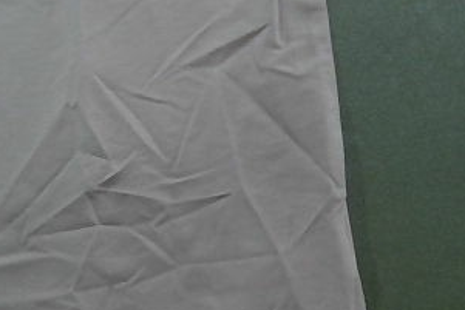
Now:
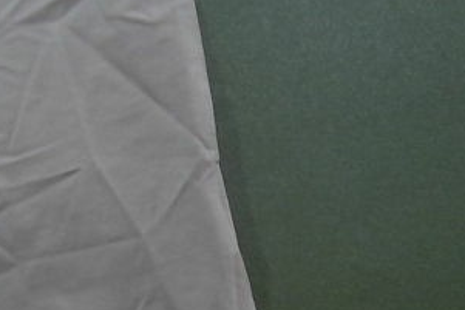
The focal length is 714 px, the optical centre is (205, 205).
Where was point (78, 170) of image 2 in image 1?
[228, 195]
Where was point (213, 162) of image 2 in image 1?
[342, 199]
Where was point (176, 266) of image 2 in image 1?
[306, 281]
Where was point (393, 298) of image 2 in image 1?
out of view
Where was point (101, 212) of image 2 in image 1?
[246, 231]
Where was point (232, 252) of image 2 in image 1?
[353, 275]
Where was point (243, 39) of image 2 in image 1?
[373, 94]
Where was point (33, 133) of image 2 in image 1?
[193, 160]
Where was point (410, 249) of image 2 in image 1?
out of view
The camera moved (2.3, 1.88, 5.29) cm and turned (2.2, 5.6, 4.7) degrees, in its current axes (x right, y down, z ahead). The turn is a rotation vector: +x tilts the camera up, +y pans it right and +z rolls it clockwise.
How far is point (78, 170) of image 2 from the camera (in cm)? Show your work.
Match in image 1: (228, 195)
Lens distortion: small
With the camera's turn undone = (228, 195) rotated by (-2.2, -5.6, -4.7) degrees = (158, 223)
Disparity in x = 158 − 78 = 80 px
Pixels from centre = 158 − 205 = -47 px
Depth = (focal length × move right − pixels from centre × move ahead) / disparity = (714 × 2.3 − (-47) × 5.29) / 80 = (1642.2 − (-248.63)) / 80 = 1890.83 / 80 = 23.6 cm
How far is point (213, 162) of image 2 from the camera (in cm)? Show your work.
Match in image 1: (342, 199)
Lens distortion: small
With the camera's turn undone = (342, 199) rotated by (-2.2, -5.6, -4.7) degrees = (271, 218)
Disparity in x = 271 − 213 = 58 px
Pixels from centre = 271 − 205 = 66 px
Depth = (focal length × move right − pixels from centre × move ahead) / disparity = (714 × 2.3 − 66 × 5.29) / 58 = (1642.2 − 349.14) / 58 = 1293.06 / 58 = 22.3 cm
